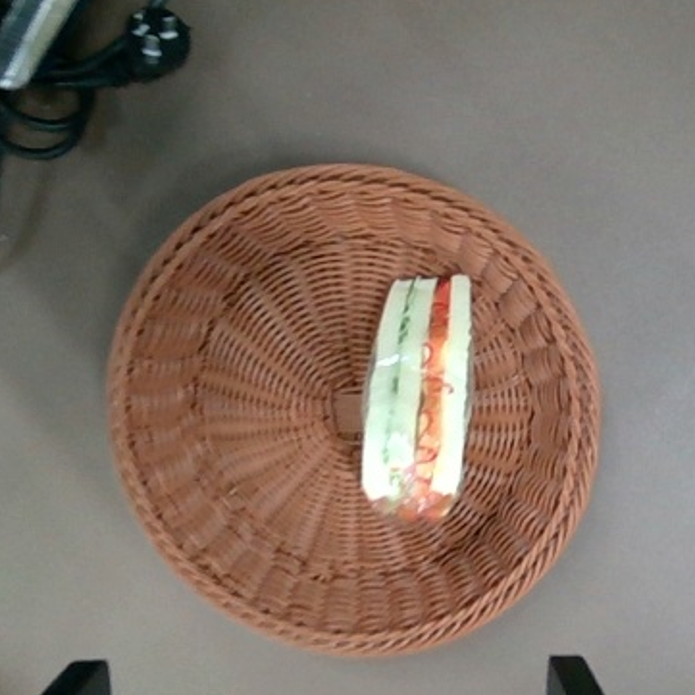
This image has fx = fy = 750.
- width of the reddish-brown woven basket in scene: 11.4 inches
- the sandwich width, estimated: 2.1 inches
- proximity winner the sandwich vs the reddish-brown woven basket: the sandwich
